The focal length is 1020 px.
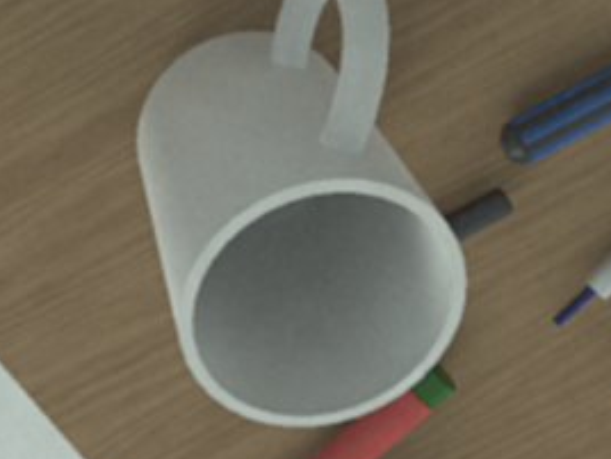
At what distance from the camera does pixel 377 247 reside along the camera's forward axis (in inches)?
11.12

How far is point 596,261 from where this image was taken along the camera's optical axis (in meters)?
0.368

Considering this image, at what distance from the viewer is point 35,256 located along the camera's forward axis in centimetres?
31.5

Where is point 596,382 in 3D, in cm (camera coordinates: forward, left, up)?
(39.7, -11.0, -5.8)

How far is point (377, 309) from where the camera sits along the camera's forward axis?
270mm

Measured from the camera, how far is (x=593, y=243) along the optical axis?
36.4 cm

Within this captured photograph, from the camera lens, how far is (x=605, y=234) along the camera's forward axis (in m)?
0.363

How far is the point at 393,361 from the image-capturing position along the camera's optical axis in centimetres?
25.3

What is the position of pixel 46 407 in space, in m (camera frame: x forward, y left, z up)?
(0.344, 0.089, -0.061)

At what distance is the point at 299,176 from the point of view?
21.7 centimetres
